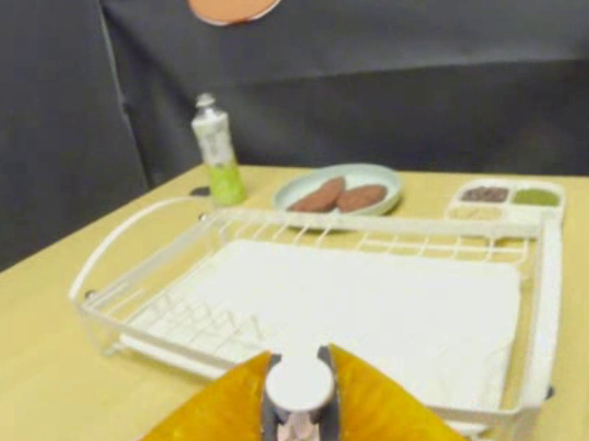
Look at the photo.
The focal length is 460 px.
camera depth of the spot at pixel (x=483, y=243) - 50.6 cm
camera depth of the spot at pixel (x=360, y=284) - 45.8 cm
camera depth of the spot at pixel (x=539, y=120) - 69.5 cm
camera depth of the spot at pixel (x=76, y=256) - 64.0 cm
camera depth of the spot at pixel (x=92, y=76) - 97.4 cm
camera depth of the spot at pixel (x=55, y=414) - 32.2 cm
